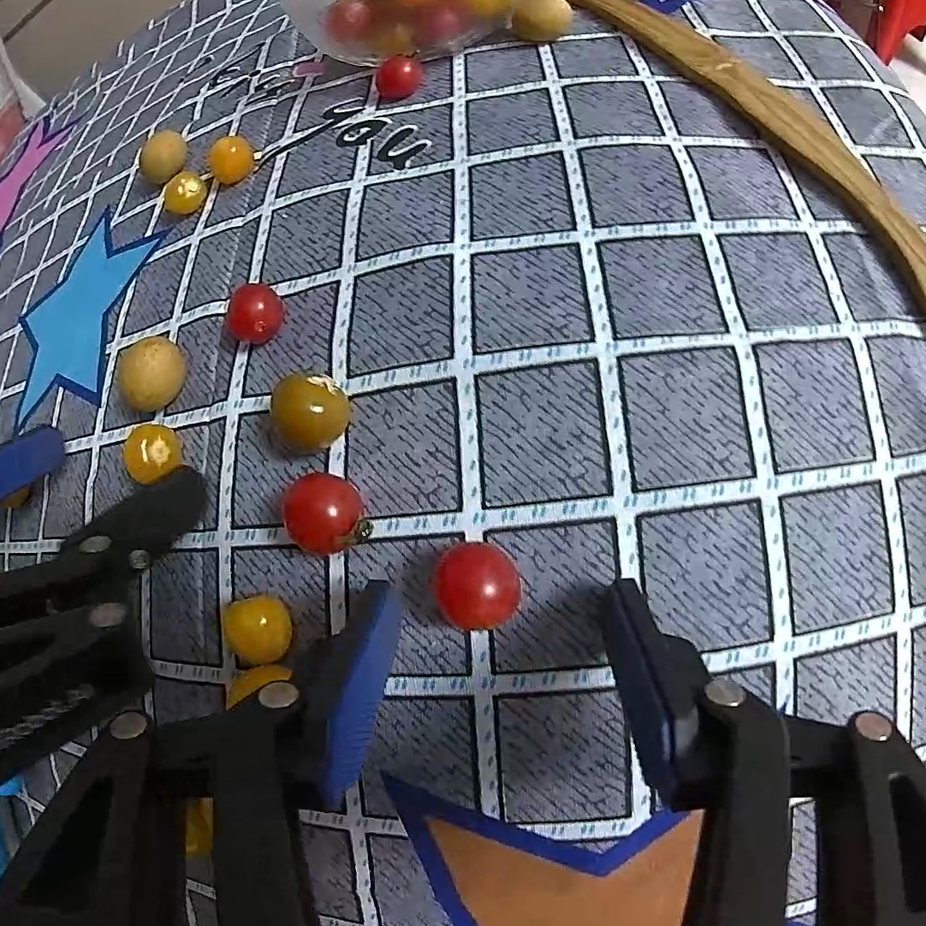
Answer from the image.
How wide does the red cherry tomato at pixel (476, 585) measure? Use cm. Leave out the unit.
2.1
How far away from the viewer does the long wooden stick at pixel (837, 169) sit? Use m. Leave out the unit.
0.137
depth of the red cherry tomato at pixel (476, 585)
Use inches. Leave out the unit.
4.6
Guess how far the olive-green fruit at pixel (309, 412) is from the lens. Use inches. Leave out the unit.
5.2
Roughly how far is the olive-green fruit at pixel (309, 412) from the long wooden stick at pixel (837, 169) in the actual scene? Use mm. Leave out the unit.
192
